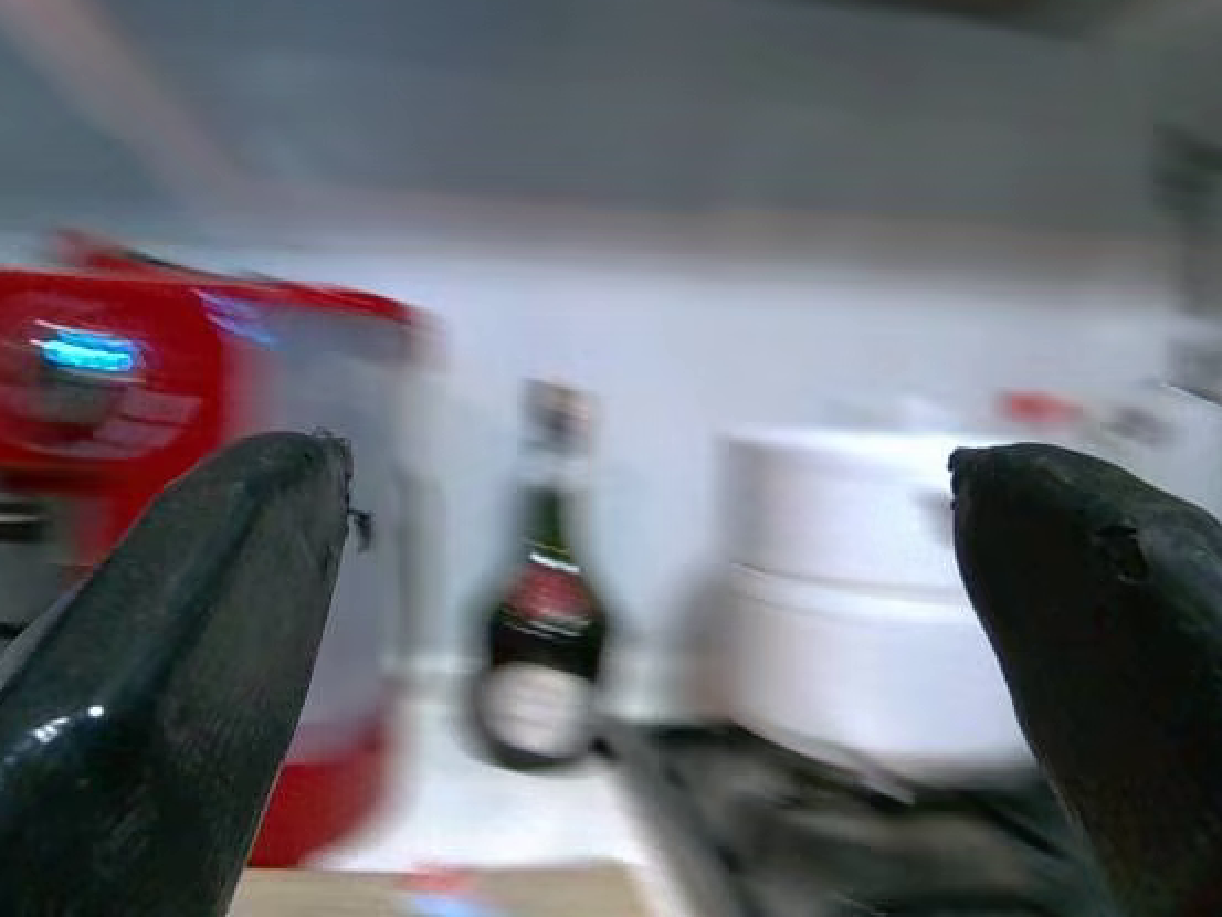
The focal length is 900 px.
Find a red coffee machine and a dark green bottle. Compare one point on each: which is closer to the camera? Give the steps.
Red coffee machine: at (80, 385), depth ≈ 39.3 cm
Dark green bottle: at (535, 690), depth ≈ 53.1 cm
Compare the depths: 39.3 < 53.1
Closer: red coffee machine
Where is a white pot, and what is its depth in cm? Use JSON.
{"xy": [845, 675], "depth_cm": 44.9}
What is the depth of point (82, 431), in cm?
39.5
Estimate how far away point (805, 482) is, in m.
0.47
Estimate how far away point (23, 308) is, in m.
0.39
